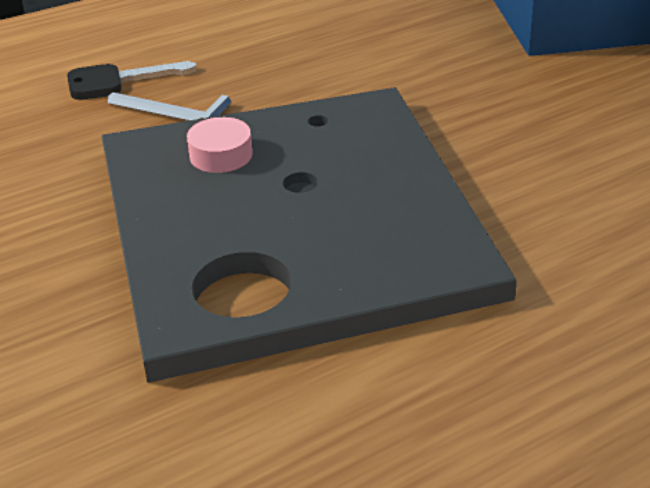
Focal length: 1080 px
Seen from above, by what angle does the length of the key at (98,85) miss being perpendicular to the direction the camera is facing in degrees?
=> 15 deg.
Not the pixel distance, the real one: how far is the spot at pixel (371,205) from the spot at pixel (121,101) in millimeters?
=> 121 millimetres.
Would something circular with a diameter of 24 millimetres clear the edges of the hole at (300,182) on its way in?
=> No.
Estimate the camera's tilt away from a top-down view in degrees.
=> 51 deg.
